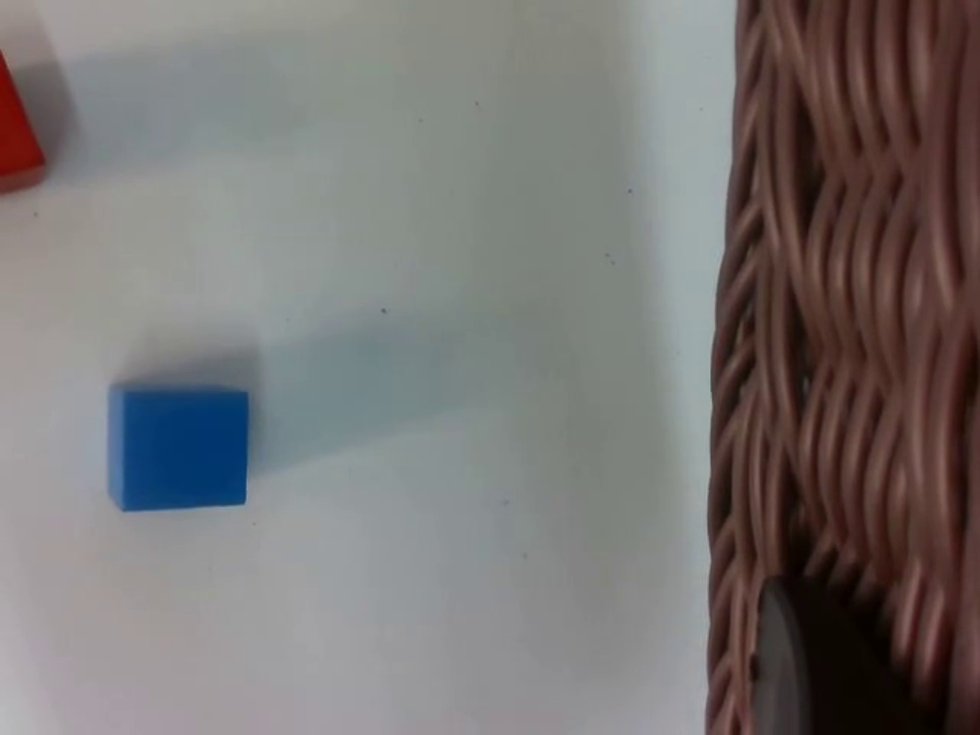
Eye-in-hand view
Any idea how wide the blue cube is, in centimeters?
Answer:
3.3
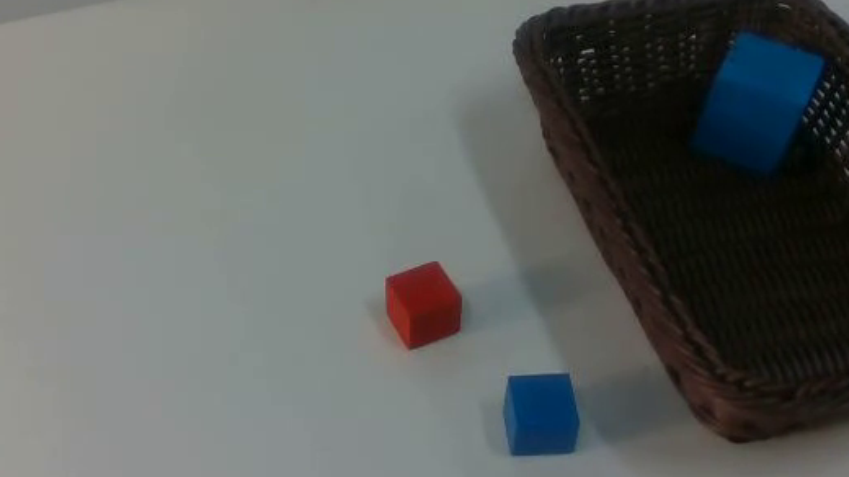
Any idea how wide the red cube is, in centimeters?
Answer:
4.2
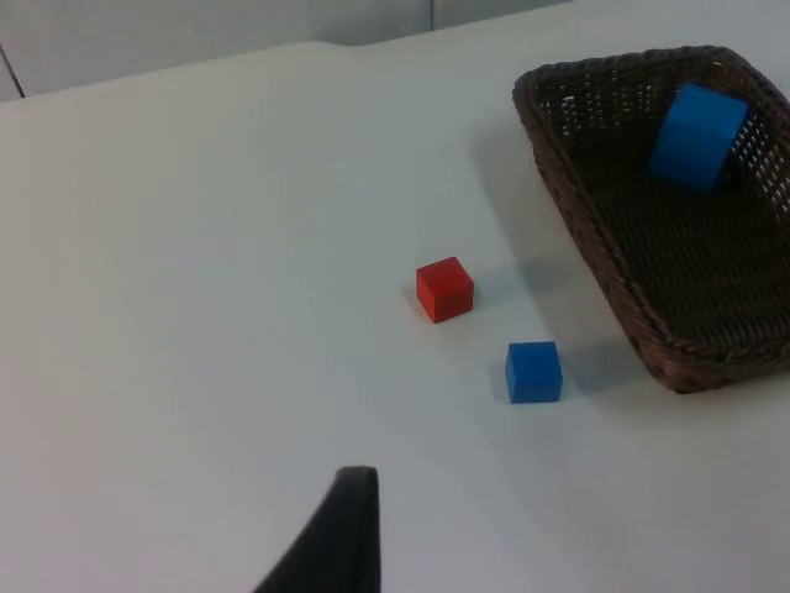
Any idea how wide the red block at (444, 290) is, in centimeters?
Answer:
4.1
